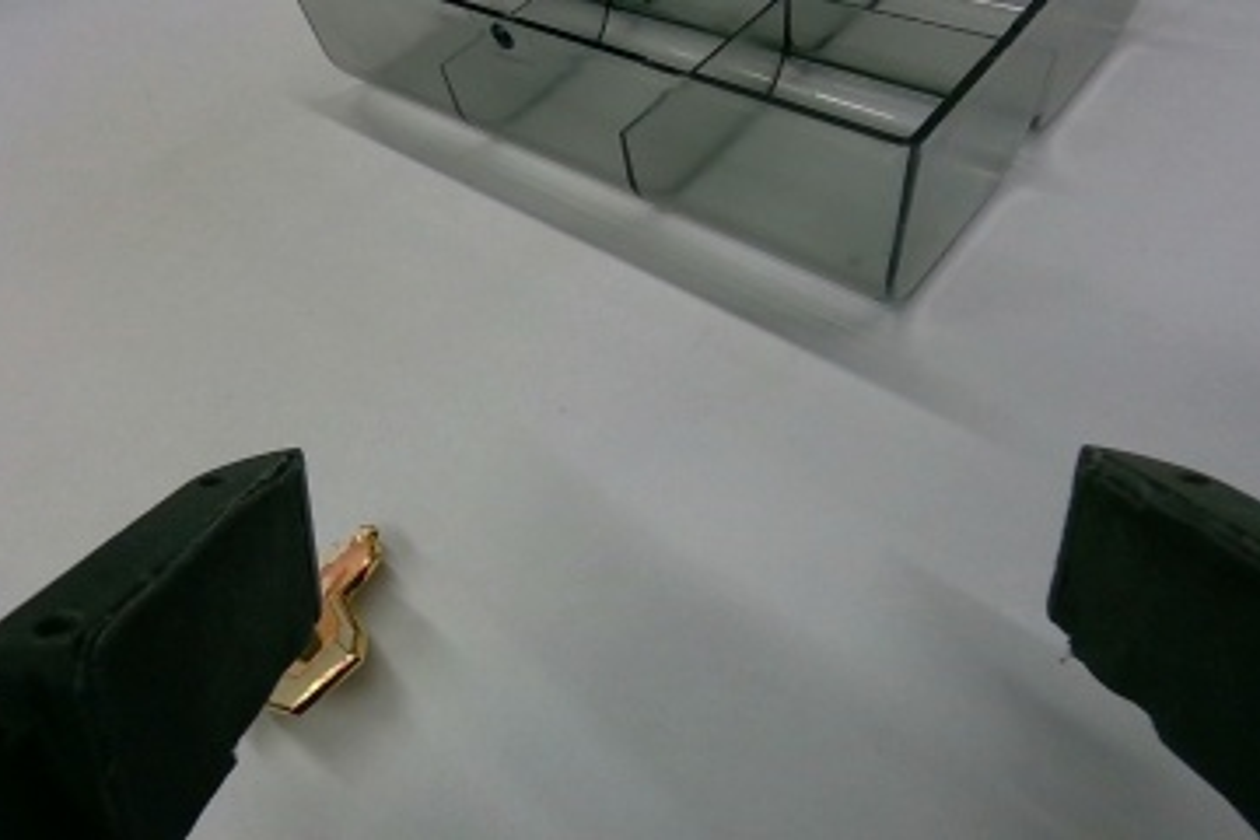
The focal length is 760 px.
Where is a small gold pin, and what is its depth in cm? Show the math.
Pixel: (330, 656)
Edge pixels: (303, 713), (376, 531)
Size in the image = √((376 - 303)² + (713 - 531)²) = 196 px
True size ≈ 3.3 cm
Depth = focal length · true size / size in the image = 760 · 3.3 / 196 = 12.8 cm
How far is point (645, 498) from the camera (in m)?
0.138
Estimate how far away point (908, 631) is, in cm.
11.6
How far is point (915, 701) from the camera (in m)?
0.110
